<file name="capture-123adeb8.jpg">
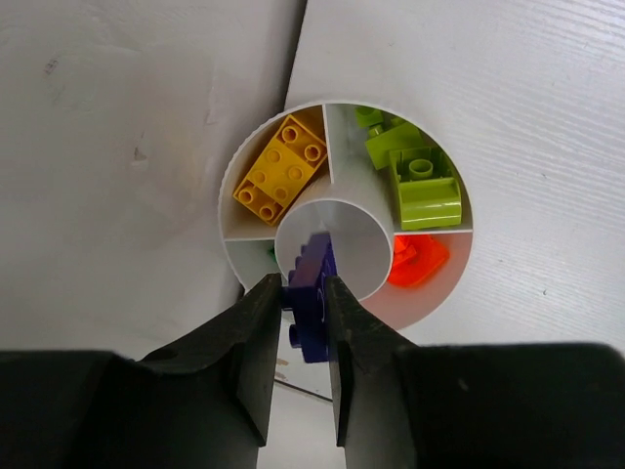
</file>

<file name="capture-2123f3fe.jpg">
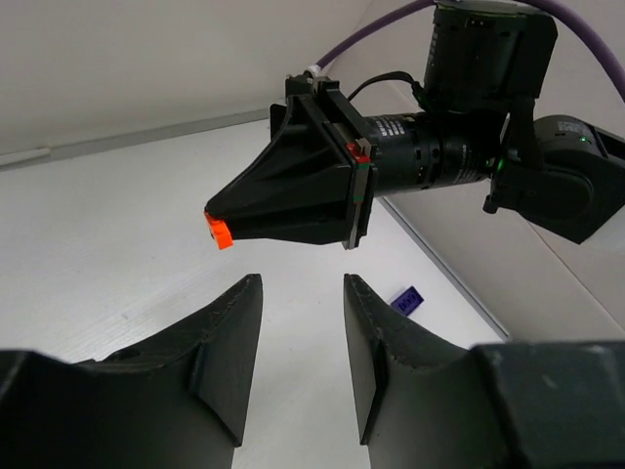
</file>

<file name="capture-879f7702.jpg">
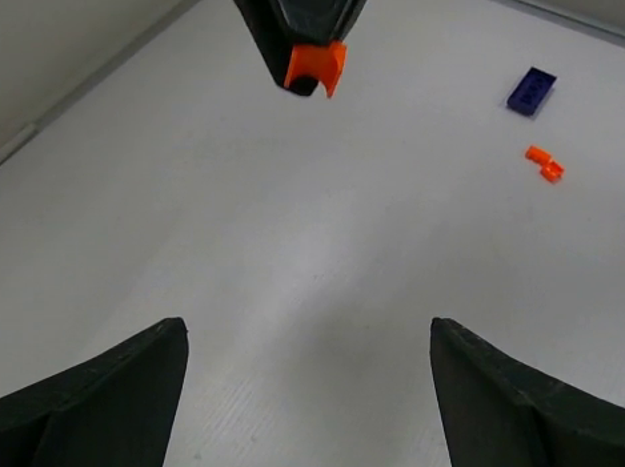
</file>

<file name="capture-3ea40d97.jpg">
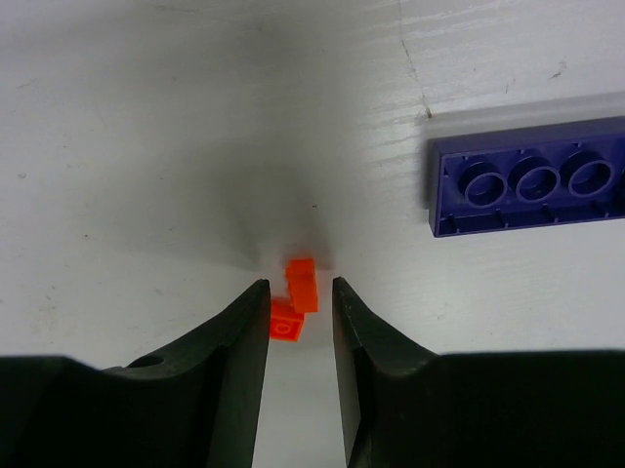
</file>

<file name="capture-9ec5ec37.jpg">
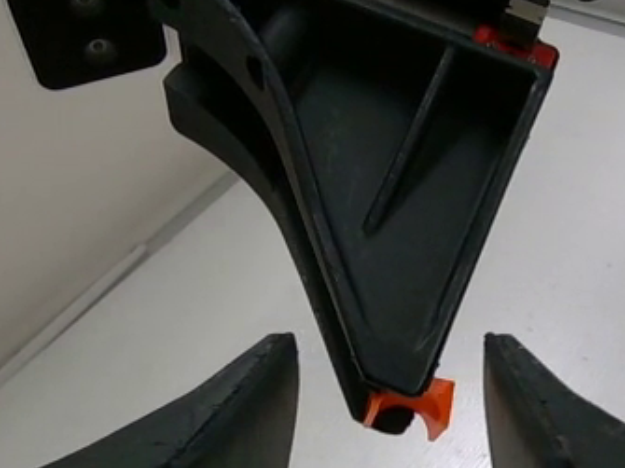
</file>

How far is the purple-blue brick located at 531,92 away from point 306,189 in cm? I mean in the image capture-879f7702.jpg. About 27.6 cm
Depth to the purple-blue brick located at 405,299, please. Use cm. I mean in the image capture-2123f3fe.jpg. About 60.6 cm
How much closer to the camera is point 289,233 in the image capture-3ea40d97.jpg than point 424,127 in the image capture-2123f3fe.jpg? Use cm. 10.9 cm
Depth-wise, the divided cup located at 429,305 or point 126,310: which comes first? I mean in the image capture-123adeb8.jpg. The divided cup located at 429,305
